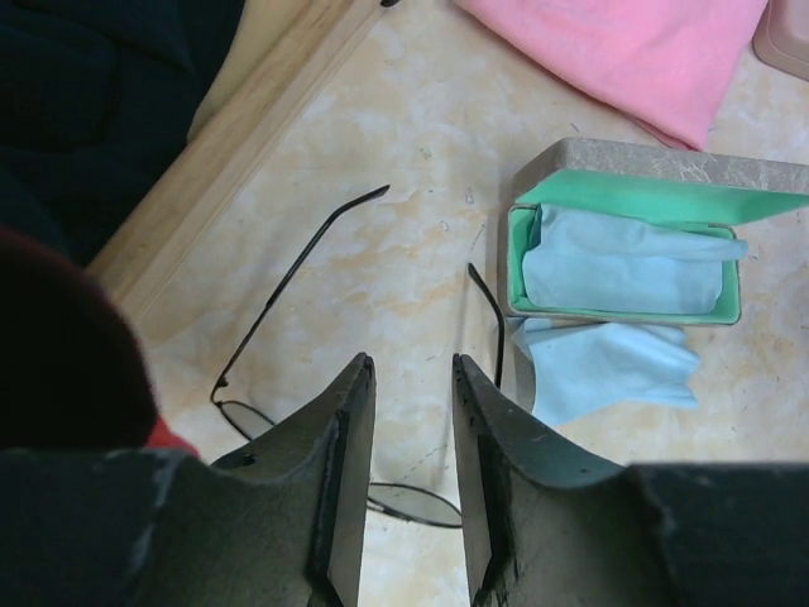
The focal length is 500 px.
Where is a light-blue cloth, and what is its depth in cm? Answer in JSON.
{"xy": [590, 367], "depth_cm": 29.8}
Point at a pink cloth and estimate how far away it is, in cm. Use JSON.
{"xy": [659, 60], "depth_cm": 32.0}
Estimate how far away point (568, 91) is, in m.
0.329
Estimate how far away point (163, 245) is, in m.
0.230
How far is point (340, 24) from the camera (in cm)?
25.7
